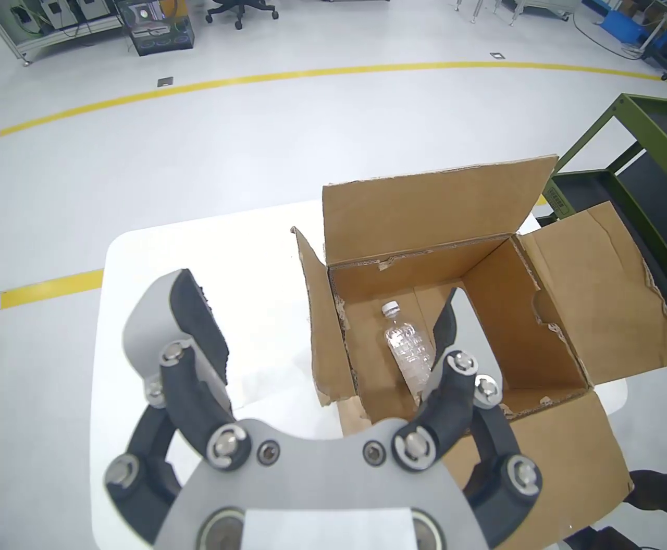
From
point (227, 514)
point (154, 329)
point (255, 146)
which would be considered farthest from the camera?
point (255, 146)

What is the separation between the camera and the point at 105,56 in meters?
1.915

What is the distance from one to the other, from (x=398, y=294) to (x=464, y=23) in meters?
3.658

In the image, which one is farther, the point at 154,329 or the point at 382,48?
the point at 382,48

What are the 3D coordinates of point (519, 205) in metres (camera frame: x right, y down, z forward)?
(0.269, -0.100, 0.332)

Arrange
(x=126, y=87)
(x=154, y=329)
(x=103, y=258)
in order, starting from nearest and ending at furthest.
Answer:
(x=154, y=329), (x=103, y=258), (x=126, y=87)

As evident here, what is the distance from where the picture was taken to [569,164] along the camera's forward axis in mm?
1571

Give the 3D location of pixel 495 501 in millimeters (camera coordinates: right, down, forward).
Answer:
(45, 59, 60)

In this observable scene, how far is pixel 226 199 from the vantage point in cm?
135.4

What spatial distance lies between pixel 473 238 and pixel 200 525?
0.416 metres

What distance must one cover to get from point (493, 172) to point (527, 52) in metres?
3.470

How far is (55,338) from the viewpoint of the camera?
1011 mm

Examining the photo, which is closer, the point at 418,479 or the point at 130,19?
the point at 418,479

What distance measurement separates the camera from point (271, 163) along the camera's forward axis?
4.833 ft

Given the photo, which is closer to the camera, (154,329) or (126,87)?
(154,329)

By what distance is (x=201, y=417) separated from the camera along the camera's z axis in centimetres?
6.4

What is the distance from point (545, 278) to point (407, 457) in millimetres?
421

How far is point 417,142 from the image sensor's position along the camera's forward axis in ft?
5.253

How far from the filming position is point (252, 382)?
43.0 cm

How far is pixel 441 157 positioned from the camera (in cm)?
155.5

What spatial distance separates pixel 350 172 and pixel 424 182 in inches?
51.45

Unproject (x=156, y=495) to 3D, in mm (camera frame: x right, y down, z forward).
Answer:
(-47, 60, 64)

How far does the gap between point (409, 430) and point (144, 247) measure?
0.631 m
